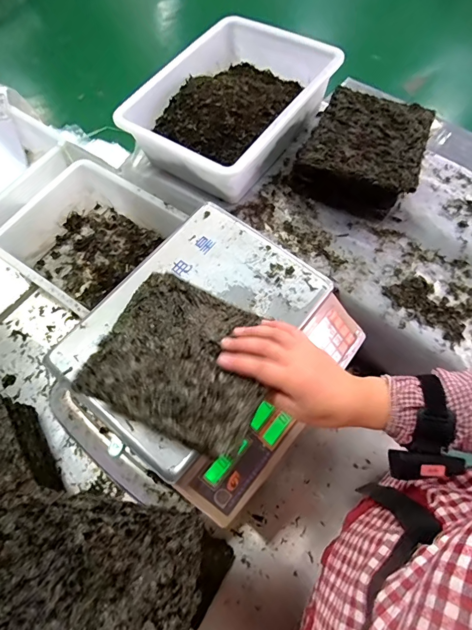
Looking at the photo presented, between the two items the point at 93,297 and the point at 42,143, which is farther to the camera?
the point at 42,143

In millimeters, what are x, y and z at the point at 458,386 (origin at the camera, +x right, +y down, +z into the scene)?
(222, 71, 398)

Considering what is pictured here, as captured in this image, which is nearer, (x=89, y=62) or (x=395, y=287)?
(x=395, y=287)

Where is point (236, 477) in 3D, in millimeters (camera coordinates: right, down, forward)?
(0, 205, 504)

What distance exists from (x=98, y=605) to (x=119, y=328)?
27.0 centimetres

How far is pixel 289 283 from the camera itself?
0.54 meters

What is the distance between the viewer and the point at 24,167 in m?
0.97

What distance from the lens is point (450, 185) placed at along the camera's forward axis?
0.72 meters

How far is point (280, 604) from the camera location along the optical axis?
0.61 m

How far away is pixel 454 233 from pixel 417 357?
0.749ft

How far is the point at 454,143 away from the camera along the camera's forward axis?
1341 mm

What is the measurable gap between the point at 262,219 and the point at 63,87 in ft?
7.17

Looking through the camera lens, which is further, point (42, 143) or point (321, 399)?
point (42, 143)

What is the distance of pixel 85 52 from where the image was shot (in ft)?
7.28

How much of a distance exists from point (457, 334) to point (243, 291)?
349 millimetres

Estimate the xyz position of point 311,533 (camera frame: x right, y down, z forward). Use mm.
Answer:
(123, 353, 645)

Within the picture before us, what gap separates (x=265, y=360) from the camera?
1.350 feet

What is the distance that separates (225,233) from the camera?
572mm

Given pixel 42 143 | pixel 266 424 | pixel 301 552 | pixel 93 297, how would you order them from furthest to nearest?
pixel 42 143
pixel 93 297
pixel 301 552
pixel 266 424

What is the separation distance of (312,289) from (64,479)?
0.53 m

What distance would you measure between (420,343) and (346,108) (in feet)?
1.36

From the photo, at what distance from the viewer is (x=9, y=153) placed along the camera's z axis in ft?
3.15

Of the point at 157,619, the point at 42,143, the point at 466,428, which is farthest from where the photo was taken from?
the point at 42,143
